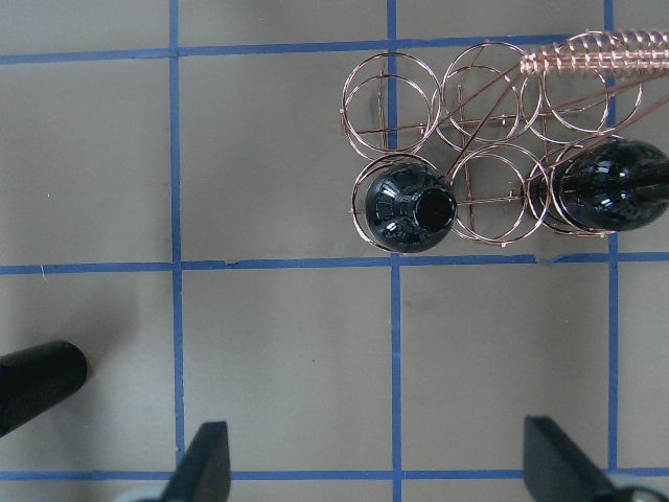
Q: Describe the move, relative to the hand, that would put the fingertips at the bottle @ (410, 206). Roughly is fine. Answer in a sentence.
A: Travel 3 cm right, 7 cm up and 14 cm forward.
